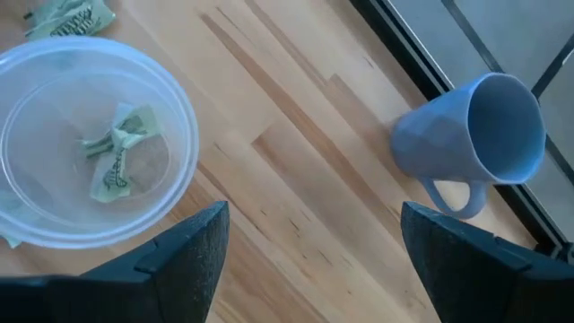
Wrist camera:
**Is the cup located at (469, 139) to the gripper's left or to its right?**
Right

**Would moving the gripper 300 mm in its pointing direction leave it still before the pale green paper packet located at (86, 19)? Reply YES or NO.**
NO

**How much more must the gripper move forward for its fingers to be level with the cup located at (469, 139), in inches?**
4.2 in

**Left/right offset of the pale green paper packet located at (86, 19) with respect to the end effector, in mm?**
164 mm to the left

